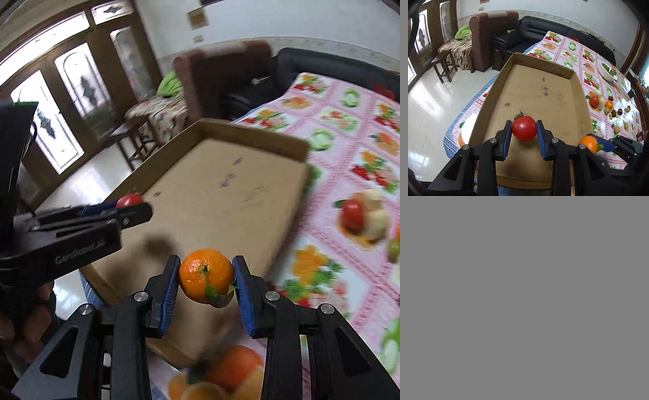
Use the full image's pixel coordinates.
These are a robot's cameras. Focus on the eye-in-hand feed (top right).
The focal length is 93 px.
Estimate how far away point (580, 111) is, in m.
0.198
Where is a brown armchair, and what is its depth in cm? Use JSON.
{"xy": [482, 40], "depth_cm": 96.6}
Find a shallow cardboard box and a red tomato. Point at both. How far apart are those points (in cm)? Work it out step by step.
Shallow cardboard box: at (540, 93), depth: about 22.2 cm
Red tomato: at (524, 130), depth: about 10.2 cm
Difference across the image: about 6.3 cm
Depth difference = 22.2 - 10.2 = 12.0 cm
Total distance = sqrt(difference across the image^2 + depth difference^2) = sqrt(6.3^2 + 12.0^2) = 13.6 cm
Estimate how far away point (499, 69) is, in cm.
141.3
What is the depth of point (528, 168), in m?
0.122
